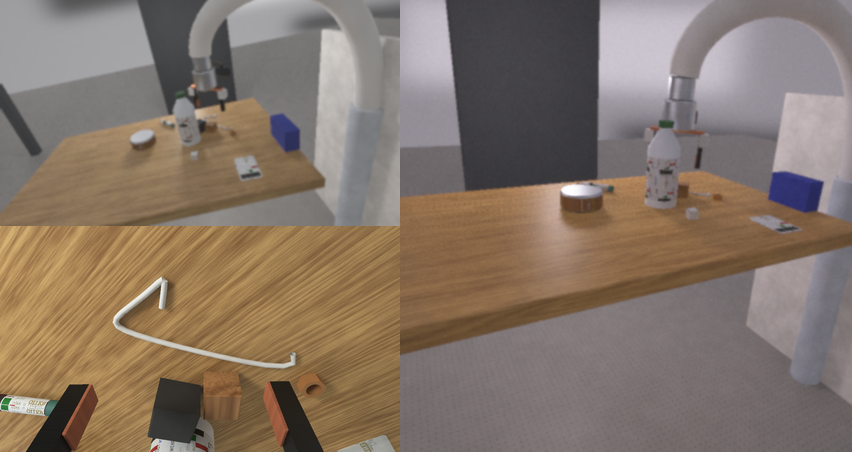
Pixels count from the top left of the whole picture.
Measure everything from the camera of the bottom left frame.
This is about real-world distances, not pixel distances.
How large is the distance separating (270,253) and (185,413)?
0.424ft

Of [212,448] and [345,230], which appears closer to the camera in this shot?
[345,230]

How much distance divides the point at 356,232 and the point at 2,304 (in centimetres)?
24.5

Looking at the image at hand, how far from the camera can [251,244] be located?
0.14 metres

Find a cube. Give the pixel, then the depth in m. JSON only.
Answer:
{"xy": [221, 396], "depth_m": 0.170}

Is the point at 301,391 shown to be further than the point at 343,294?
Yes

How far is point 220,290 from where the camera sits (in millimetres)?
154

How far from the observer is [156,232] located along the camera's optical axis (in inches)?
5.31

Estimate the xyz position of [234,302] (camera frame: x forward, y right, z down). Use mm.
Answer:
(159, 25, -26)

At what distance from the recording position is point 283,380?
19.9cm

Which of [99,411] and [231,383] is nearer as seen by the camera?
[231,383]

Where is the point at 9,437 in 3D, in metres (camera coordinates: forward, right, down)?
(0.250, -0.216, 0.113)

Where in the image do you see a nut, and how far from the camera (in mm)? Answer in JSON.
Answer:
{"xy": [311, 389], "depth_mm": 199}

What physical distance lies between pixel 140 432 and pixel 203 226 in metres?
0.21

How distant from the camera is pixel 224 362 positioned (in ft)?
0.62

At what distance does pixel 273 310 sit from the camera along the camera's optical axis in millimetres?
162

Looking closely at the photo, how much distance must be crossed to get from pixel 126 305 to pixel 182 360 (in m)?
0.06

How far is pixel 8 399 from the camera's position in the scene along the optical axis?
20.3 centimetres

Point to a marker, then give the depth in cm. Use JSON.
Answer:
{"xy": [26, 405], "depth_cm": 20.2}

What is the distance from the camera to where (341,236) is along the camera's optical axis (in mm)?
135
